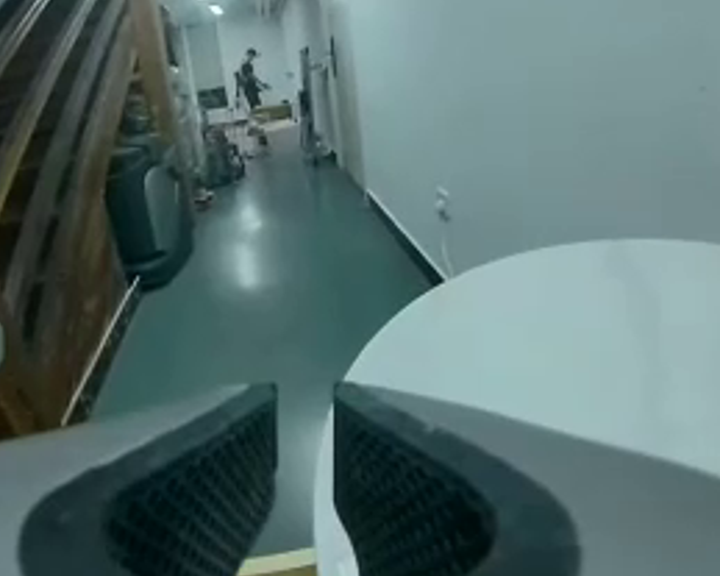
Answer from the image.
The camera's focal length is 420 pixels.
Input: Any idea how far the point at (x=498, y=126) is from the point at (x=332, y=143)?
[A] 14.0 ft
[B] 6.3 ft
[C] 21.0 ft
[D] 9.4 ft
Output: D
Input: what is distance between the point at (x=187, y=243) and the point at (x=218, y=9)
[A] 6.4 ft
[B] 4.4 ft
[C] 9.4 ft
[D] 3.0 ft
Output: C
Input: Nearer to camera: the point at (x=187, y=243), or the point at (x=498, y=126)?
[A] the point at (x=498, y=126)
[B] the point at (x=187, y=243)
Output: A
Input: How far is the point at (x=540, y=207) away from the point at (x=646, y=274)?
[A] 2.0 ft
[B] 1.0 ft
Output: A
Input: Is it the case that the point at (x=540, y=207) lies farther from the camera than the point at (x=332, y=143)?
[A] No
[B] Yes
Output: A
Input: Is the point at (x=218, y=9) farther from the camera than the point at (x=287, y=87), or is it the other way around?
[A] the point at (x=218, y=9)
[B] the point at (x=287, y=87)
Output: B
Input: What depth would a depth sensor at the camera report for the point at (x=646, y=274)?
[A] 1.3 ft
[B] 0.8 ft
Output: A
